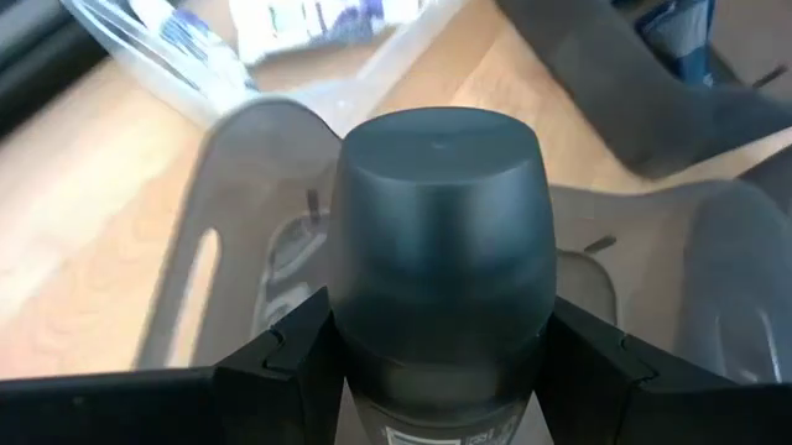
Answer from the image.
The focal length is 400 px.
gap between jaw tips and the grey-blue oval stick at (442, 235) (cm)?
4.6
